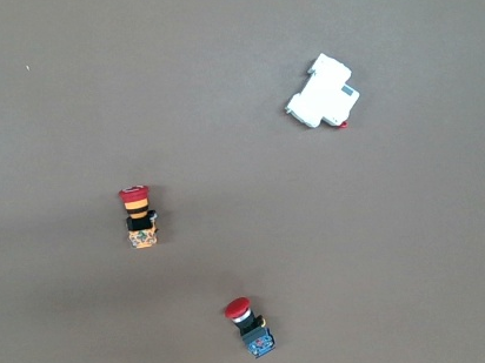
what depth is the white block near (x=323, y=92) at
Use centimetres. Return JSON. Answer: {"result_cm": 53.7}
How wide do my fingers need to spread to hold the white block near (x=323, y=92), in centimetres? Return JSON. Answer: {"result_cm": 6.2}
